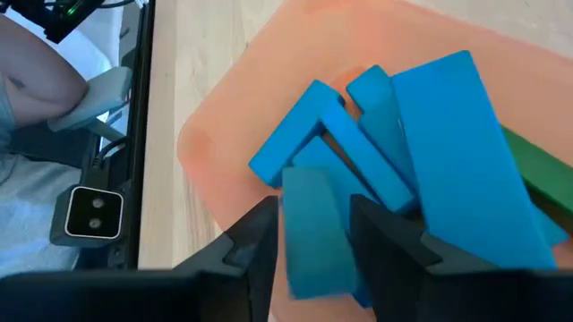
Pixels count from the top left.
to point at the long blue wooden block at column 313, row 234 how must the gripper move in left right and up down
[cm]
Move the gripper 0.1 centimeters to the left and 0.5 centimeters down.
